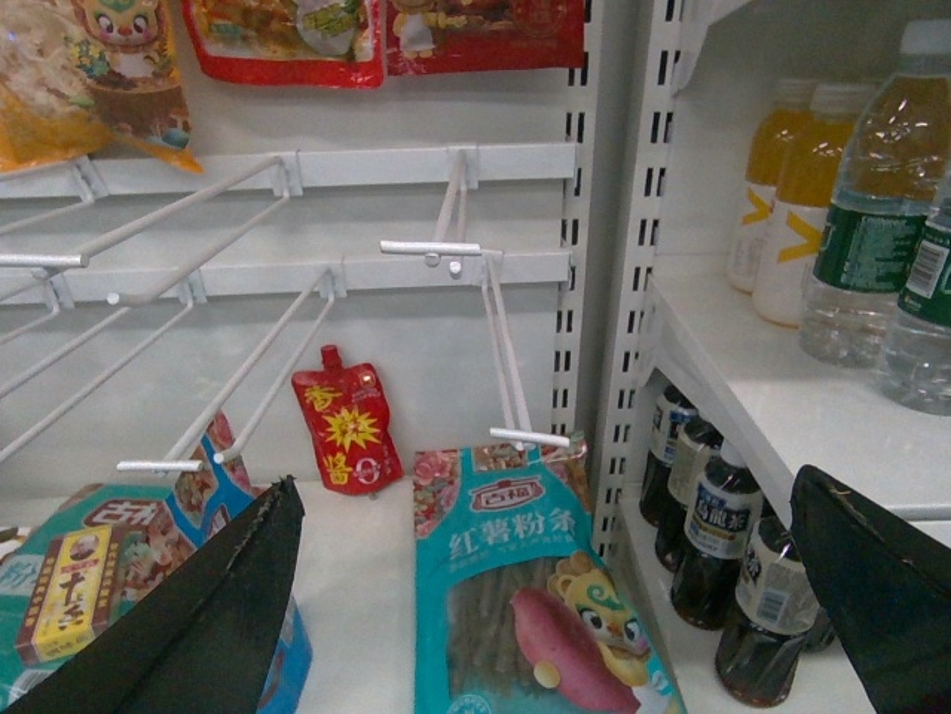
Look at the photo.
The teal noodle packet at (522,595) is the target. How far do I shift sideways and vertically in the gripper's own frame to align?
right by 2.0 cm, down by 34.3 cm
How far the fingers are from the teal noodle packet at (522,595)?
43.0 cm
